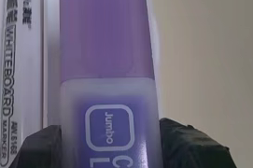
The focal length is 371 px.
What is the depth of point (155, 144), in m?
0.086
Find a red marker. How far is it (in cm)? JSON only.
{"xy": [16, 64], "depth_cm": 12.6}
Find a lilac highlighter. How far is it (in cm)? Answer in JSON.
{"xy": [108, 160], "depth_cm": 8.1}
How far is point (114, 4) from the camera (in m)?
0.096
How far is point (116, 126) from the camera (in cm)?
8.4
